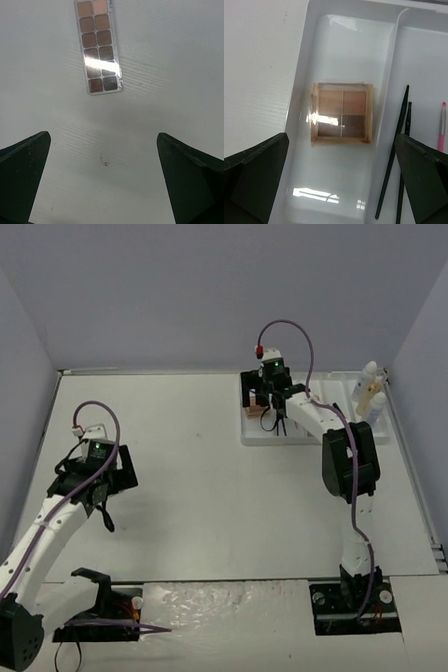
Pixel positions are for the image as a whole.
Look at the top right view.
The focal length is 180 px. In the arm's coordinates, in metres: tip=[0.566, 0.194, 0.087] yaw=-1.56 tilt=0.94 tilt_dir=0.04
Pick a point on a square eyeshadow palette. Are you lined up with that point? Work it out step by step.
Square eyeshadow palette: pixel (342, 113)
Going straight down, the gripper lands at: (343, 134)
Error right in the picture ≈ -0.001 m
Error up in the picture ≈ 0.022 m
Picture right, in the arm's axes = (cos(yaw), sin(yaw)) = (cos(-1.56), sin(-1.56)) = (0.011, -1.000)
Picture up, in the arm's axes = (-sin(yaw), cos(yaw)) = (1.000, 0.011)
Move = error right × picture right + error up × picture up = -0.001 × (0.011, -1.000) + 0.022 × (1.000, 0.011) = (0.022, 0.001) m
Goal = tip + move = (0.566, 0.194) + (0.022, 0.001) = (0.588, 0.195) m
Length of the move = √(0.022² + 0.001²) = 0.022 m
Lined up (within 0.02 m)? 0.022 ≥ 0.02, so no
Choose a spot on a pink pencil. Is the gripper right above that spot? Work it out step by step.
Pink pencil: pixel (442, 126)
Going straight down, the gripper lands at: (343, 134)
Error right in the picture ≈ 0.116 m
Error up in the picture ≈ 0.008 m
Picture right, in the arm's axes = (cos(yaw), sin(yaw)) = (cos(-1.56), sin(-1.56)) = (0.011, -1.000)
Picture up, in the arm's axes = (-sin(yaw), cos(yaw)) = (1.000, 0.011)
Move = error right × picture right + error up × picture up = 0.116 × (0.011, -1.000) + 0.008 × (1.000, 0.011) = (0.009, -0.116) m
Goal = tip + move = (0.566, 0.194) + (0.009, -0.116) = (0.575, 0.078) m
Length of the move = √(0.009² + (-0.116)²) = 0.116 m
Lined up (within 0.02 m)? 0.116 ≥ 0.02, so no
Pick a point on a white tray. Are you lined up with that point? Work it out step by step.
White tray: pixel (305, 56)
Going straight down, the gripper lands at: (343, 134)
Error right in the picture ≈ -0.044 m
Error up in the picture ≈ 0.089 m
Picture right, in the arm's axes = (cos(yaw), sin(yaw)) = (cos(-1.56), sin(-1.56)) = (0.011, -1.000)
Picture up, in the arm's axes = (-sin(yaw), cos(yaw)) = (1.000, 0.011)
Move = error right × picture right + error up × picture up = -0.044 × (0.011, -1.000) + 0.089 × (1.000, 0.011) = (0.089, 0.045) m
Goal = tip + move = (0.566, 0.194) + (0.089, 0.045) = (0.655, 0.239) m
Length of the move = √(0.089² + 0.045²) = 0.100 m
Lined up (within 0.02 m)? 0.100 ≥ 0.02, so no
